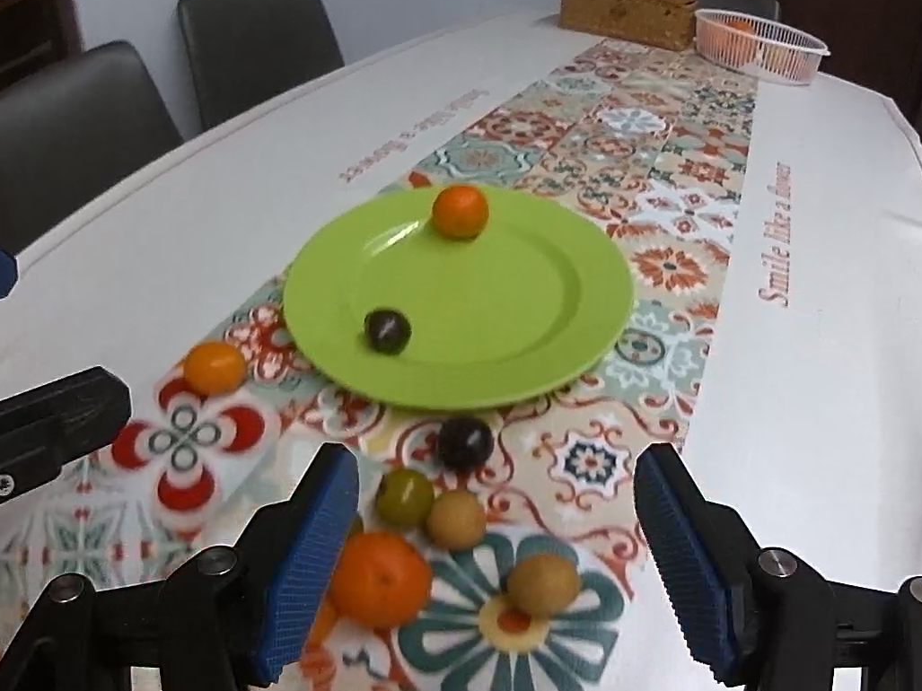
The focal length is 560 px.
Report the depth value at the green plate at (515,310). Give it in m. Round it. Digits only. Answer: 0.35
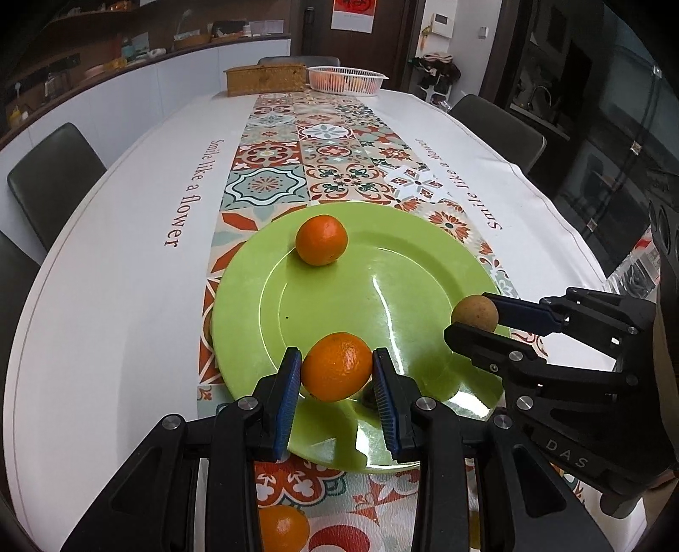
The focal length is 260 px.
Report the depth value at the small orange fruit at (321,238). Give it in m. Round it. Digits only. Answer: 0.19
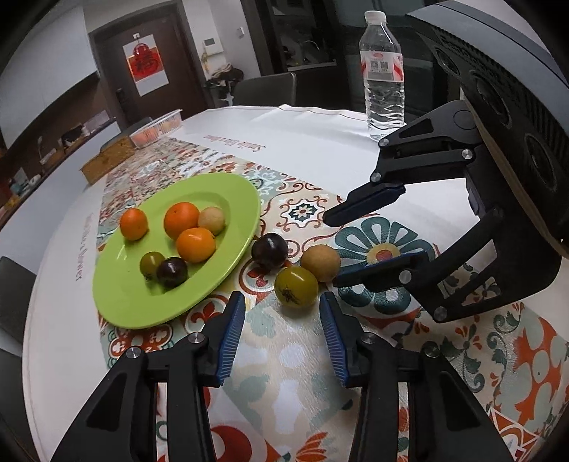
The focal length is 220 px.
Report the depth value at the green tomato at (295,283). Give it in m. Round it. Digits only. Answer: 0.13
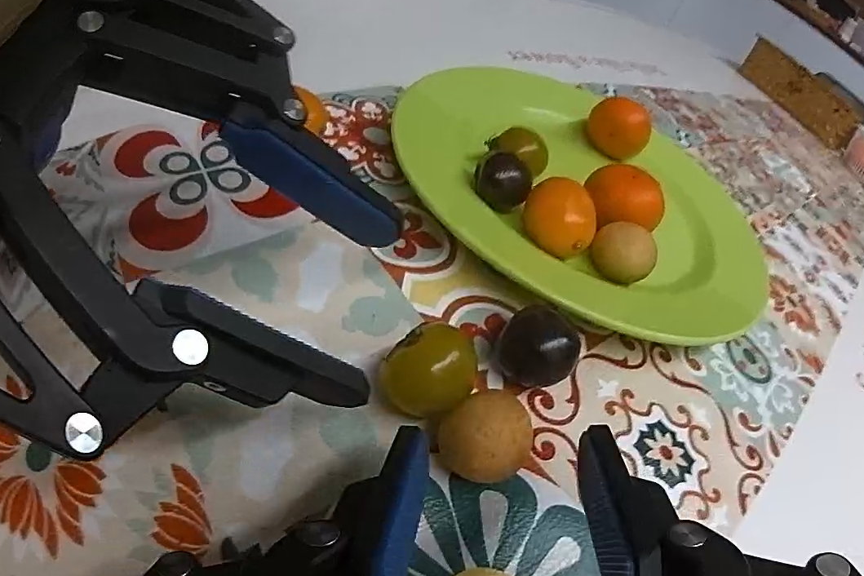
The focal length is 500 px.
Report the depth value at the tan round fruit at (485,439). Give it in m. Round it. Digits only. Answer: 0.13
